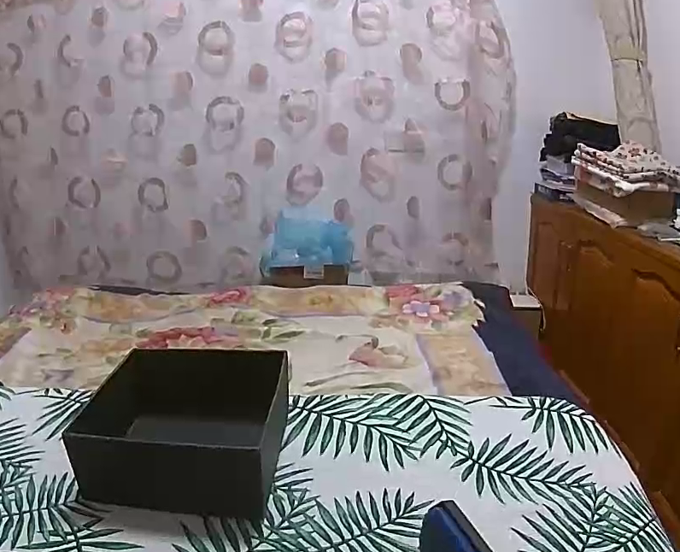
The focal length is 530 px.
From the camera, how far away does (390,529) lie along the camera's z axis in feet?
0.959

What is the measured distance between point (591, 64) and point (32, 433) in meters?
2.463

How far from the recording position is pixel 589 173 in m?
1.694

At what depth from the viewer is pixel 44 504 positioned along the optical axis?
0.944ft

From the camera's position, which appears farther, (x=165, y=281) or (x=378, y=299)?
(x=165, y=281)

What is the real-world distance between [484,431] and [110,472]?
279 mm

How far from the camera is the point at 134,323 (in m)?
1.363

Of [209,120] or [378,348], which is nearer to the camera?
[378,348]

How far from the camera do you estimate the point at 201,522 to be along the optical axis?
290mm

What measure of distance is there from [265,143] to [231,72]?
33.4 centimetres

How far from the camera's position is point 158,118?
204.6 cm

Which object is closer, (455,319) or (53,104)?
(455,319)

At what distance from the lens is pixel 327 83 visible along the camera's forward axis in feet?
6.828

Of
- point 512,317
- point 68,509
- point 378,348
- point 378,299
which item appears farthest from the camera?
point 378,299

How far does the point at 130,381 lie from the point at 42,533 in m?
0.147

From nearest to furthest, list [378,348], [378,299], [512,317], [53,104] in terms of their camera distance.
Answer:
[378,348] → [512,317] → [378,299] → [53,104]

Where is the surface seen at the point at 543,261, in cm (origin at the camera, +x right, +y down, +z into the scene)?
(88.6, -9.0, 216.1)

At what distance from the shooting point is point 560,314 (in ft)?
6.598

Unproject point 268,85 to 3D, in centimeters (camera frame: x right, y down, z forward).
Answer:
(-25.6, -78.8, 206.5)

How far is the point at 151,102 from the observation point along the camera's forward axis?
2.029 m

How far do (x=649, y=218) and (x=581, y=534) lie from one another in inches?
62.27

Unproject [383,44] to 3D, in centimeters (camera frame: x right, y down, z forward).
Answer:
(22.6, -95.8, 203.9)

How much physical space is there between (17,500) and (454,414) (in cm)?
34.2
